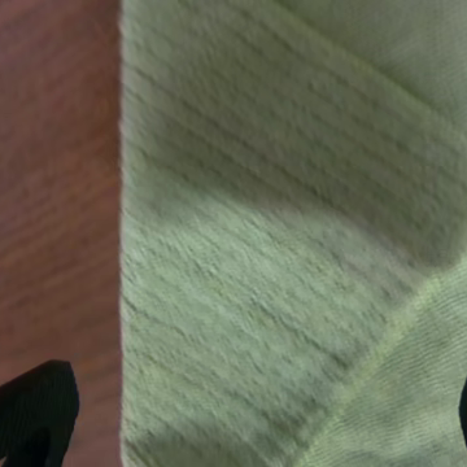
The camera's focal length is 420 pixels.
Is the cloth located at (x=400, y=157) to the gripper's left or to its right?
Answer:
right
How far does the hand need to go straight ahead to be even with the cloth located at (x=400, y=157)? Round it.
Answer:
roughly 3 inches
